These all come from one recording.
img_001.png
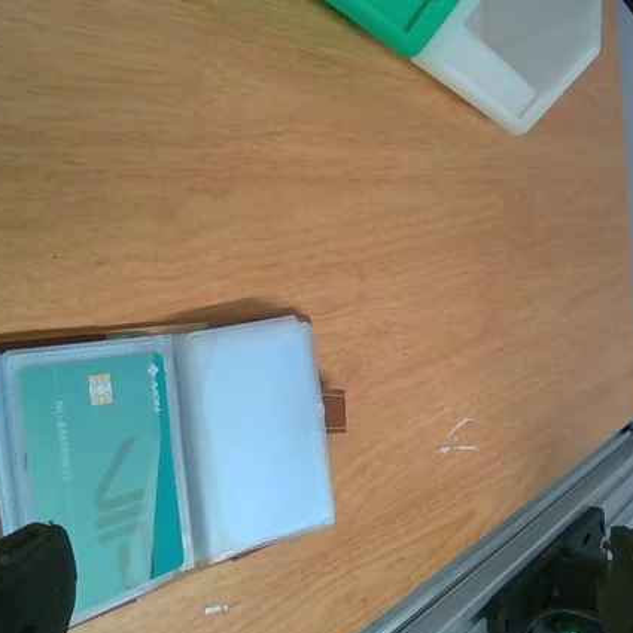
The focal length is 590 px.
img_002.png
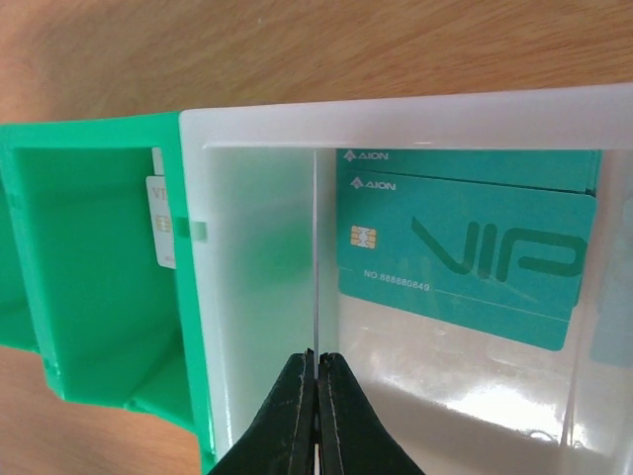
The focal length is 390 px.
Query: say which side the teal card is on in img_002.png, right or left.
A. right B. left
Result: A
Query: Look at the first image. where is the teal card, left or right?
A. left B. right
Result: A
